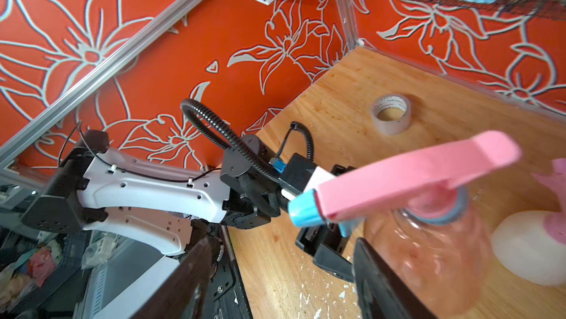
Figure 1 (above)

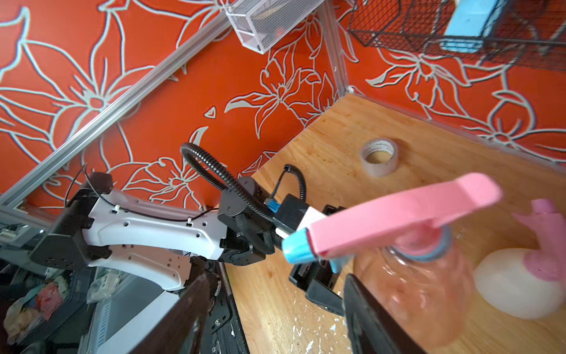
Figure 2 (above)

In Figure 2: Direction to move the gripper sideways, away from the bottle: left.
